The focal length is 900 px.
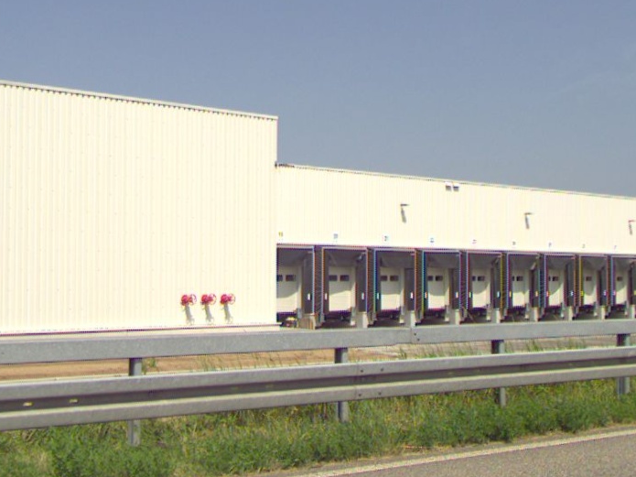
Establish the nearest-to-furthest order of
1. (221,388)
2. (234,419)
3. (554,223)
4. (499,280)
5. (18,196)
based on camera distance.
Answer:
(221,388)
(234,419)
(18,196)
(499,280)
(554,223)

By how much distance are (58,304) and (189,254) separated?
5.38 metres

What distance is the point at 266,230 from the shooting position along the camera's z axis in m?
33.4

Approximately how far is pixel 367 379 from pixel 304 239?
40.9 metres

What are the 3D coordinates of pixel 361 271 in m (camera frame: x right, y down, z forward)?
(2.34, 1.78, 51.55)

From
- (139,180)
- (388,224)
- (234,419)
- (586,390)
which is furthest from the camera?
(388,224)

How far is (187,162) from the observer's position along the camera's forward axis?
31.1 m

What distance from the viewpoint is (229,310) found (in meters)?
32.1

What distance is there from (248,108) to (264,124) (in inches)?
35.1

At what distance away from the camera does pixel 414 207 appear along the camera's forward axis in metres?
55.6

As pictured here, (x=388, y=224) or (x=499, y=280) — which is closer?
(x=388, y=224)

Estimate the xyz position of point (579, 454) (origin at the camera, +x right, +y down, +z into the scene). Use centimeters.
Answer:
(196, 158, 722)

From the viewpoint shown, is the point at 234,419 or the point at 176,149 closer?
the point at 234,419

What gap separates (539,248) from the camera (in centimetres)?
6289

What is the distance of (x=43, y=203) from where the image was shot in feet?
89.2

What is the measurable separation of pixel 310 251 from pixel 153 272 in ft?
66.1

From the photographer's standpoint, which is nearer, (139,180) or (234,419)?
(234,419)

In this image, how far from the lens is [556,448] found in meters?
7.30

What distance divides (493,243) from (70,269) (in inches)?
1474

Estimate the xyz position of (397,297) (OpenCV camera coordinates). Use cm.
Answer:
(455, 332, 5440)

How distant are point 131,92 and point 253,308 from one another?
8807 mm

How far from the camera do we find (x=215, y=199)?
104ft

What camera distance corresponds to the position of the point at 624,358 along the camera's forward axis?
9905mm
